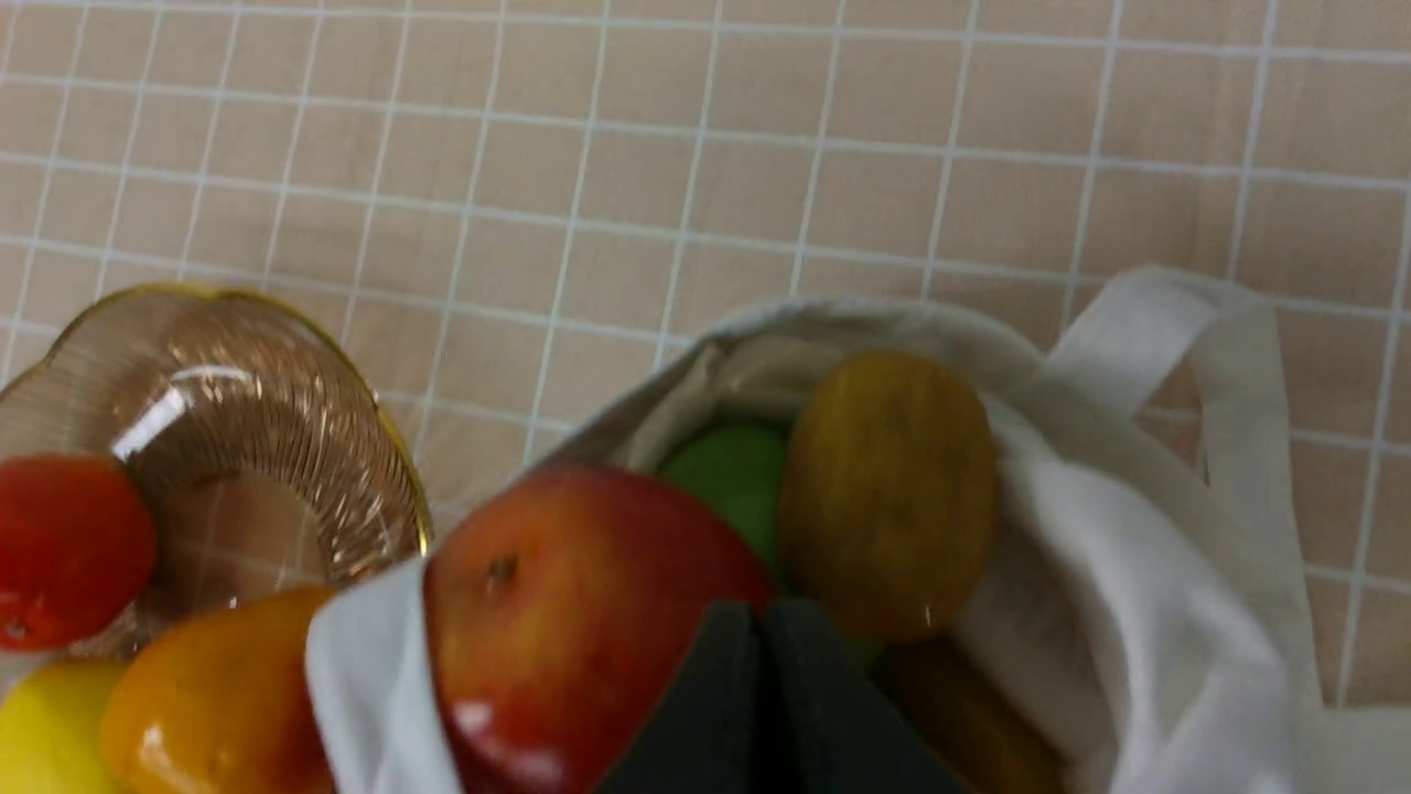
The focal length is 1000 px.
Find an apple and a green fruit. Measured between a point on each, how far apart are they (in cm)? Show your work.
Apple: at (580, 571), depth ≈ 18.2 cm
Green fruit: at (728, 464), depth ≈ 25.7 cm
Offset in the image plane ≈ 3.1 cm
Depth offset = 25.7 − 18.2 = 7.5 cm
Distance = √(offset in the image plane² + depth offset²) = √(3.1² + 7.5²) = 8.1 cm
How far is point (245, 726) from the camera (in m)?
0.320
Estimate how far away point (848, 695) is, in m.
0.091
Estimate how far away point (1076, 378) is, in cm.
25.4
